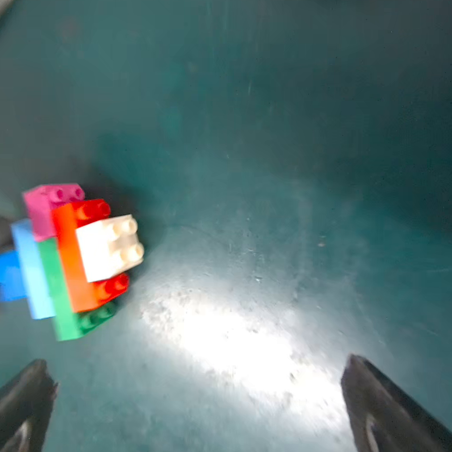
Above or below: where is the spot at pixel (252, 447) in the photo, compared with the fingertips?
below

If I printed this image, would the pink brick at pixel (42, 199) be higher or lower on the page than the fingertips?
higher

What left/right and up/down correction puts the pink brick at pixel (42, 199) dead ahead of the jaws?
left 0.089m, up 0.012m

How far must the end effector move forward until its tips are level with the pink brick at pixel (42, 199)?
0.099m

